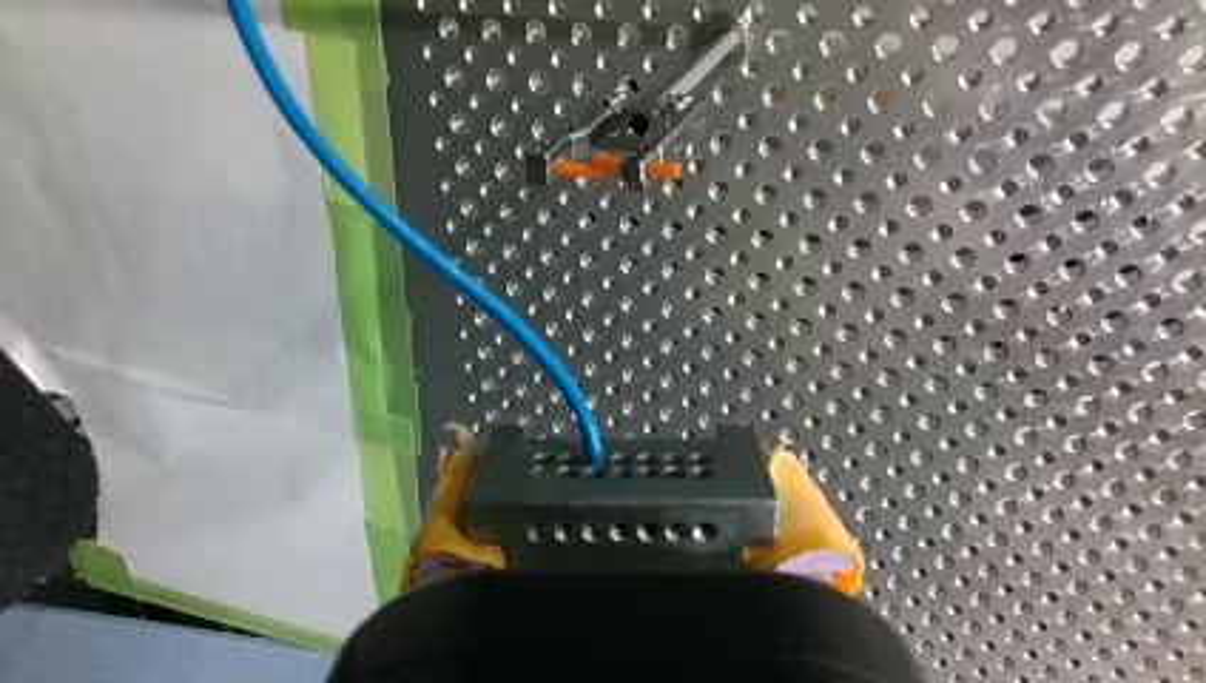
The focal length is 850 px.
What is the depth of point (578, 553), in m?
0.12
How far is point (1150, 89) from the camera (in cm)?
30.1
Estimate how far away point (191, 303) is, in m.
0.52
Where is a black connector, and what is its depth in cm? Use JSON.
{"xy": [621, 485], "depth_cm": 11.6}
